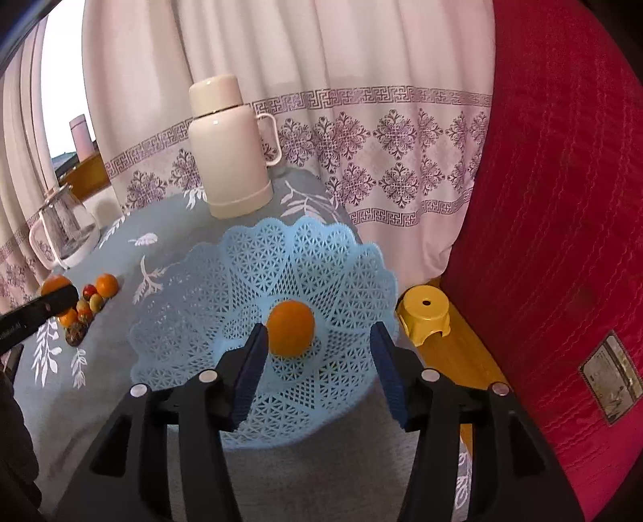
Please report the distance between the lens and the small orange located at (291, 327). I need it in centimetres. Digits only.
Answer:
17.1
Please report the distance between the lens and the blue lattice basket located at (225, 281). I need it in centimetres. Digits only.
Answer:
24.7
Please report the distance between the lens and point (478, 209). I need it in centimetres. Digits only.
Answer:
81.3
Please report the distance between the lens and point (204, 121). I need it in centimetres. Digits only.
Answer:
30.9
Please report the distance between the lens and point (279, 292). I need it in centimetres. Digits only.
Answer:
24.7
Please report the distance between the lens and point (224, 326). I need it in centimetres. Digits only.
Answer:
22.2
